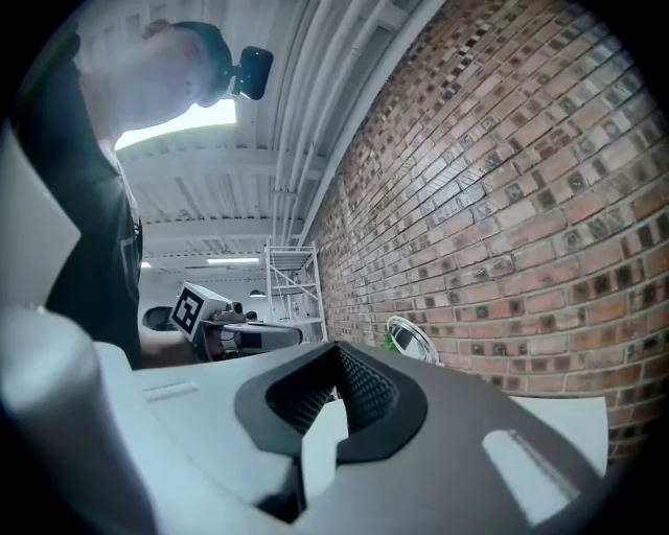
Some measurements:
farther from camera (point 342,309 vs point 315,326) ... point 315,326
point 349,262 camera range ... 121 centimeters
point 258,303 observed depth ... 462 centimeters
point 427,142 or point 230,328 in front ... point 230,328
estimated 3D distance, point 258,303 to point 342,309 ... 415 centimeters
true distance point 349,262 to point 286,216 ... 161 centimeters
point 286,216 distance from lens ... 234 centimeters
